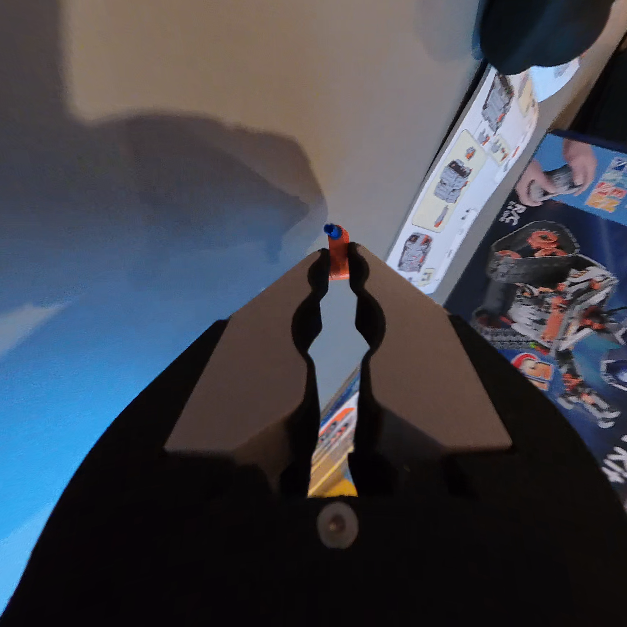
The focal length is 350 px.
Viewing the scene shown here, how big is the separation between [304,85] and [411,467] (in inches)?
4.74

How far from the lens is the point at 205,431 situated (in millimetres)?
72

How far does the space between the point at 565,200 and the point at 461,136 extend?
19.3cm

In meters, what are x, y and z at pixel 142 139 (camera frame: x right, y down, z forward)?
(-0.045, -0.047, 0.094)

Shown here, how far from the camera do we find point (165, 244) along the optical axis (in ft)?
0.38

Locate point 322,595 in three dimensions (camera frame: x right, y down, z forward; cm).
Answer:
(0.2, 3.5, 4.7)

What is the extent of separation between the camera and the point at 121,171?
0.10m

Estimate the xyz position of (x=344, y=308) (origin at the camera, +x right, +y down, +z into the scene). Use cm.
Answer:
(2.2, -0.5, 22.8)

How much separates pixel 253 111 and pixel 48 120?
54mm

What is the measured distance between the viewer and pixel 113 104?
8.5 cm

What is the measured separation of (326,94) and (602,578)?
14.4 centimetres

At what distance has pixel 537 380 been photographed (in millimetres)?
331

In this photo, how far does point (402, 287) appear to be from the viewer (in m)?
0.11

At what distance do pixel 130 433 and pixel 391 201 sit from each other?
17.0 cm

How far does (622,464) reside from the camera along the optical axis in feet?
0.96

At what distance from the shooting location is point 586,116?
1.301 feet

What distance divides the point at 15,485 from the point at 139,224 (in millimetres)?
98

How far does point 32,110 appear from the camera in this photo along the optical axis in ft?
0.25
